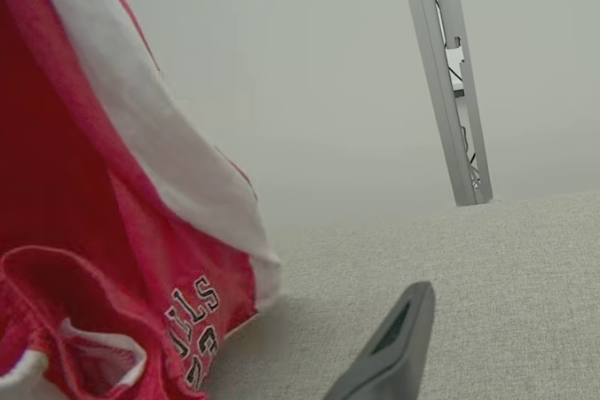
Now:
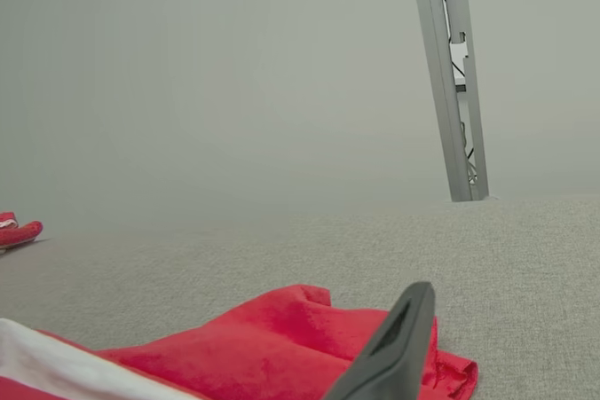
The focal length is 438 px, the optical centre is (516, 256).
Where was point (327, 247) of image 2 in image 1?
[333, 258]
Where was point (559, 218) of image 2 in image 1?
[562, 217]
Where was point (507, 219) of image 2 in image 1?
[510, 221]
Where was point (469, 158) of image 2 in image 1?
[471, 162]
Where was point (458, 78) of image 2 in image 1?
[456, 83]
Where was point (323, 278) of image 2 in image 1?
[330, 289]
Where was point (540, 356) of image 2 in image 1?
[547, 355]
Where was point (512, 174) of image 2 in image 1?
[515, 175]
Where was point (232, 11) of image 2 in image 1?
[230, 31]
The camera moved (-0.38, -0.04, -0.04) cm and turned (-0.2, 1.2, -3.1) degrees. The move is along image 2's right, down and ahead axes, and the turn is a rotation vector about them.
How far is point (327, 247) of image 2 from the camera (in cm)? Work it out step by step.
Match in image 1: (333, 258)
Lens distortion: small
With the camera's turn undone = (333, 258) rotated by (0.2, -1.2, 3.1) degrees = (322, 246)
Disparity in x = 322 - 327 = -5 px, too small to triangulate
Estimated depth ≈ 37.2 cm
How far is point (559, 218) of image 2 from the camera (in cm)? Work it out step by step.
Match in image 1: (562, 217)
Lens distortion: small
With the camera's turn undone = (562, 217) rotated by (0.2, -1.2, 3.1) degrees = (555, 218)
Disparity in x = 555 - 559 = -4 px, too small to triangulate
Estimated depth ≈ 40.5 cm
